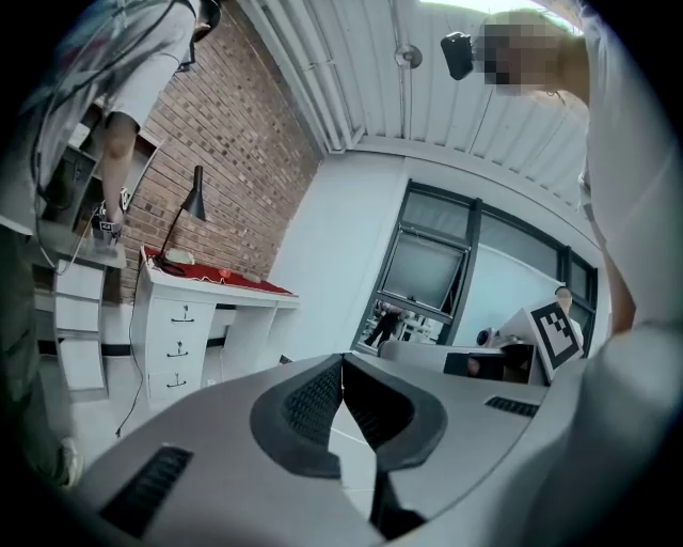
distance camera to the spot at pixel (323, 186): 1.85 m
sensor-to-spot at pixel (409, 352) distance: 0.13 m
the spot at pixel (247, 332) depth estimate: 1.20 m
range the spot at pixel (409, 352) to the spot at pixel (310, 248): 1.65 m
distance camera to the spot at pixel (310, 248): 1.70 m
